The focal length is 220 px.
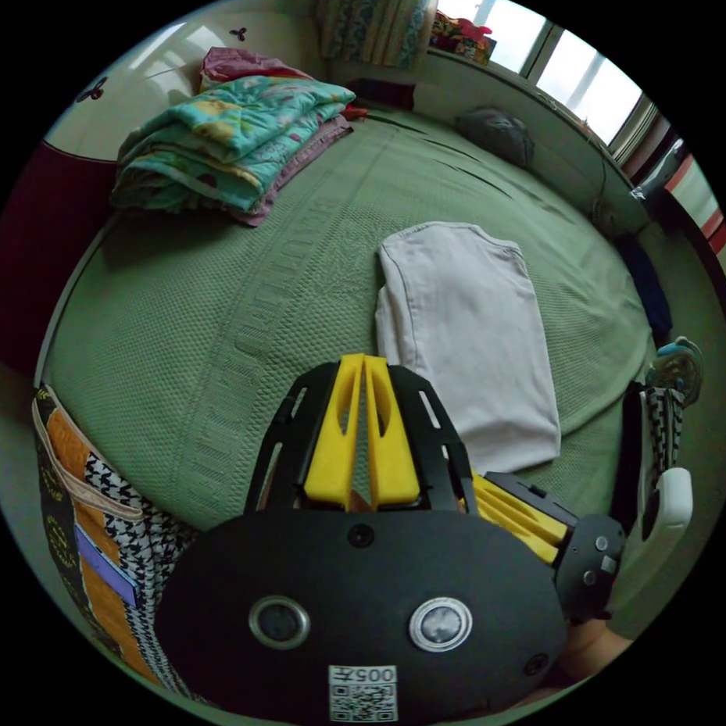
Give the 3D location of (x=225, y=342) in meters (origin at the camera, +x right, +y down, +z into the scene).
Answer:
(-0.161, -0.025, 0.227)

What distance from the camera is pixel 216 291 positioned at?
0.796 feet

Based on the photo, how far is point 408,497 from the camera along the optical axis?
6.0 centimetres

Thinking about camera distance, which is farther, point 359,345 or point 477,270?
point 477,270

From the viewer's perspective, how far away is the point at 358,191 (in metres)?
0.336

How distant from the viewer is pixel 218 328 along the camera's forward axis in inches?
9.06

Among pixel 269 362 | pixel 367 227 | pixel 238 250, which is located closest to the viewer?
pixel 269 362

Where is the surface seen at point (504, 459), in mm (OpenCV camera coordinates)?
(183, 124, 231)

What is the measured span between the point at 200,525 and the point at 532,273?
66.0 centimetres

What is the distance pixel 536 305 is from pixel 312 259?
14.33 inches

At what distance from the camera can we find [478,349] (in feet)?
0.835

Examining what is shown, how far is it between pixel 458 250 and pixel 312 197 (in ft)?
0.861

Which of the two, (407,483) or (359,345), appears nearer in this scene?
(407,483)

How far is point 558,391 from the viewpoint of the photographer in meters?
0.269

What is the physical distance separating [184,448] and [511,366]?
0.414 meters

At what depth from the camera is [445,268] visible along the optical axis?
0.279m

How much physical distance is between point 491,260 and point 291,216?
0.331 metres

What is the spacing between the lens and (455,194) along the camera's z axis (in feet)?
1.255

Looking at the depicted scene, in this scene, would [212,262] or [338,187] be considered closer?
[212,262]

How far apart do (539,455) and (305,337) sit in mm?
359

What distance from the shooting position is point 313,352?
0.773 ft

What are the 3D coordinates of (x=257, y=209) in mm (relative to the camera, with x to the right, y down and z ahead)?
(-169, -247, 279)

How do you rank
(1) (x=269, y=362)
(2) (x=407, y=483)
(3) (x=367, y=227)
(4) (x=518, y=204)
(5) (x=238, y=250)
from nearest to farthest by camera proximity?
(2) (x=407, y=483) → (1) (x=269, y=362) → (5) (x=238, y=250) → (3) (x=367, y=227) → (4) (x=518, y=204)
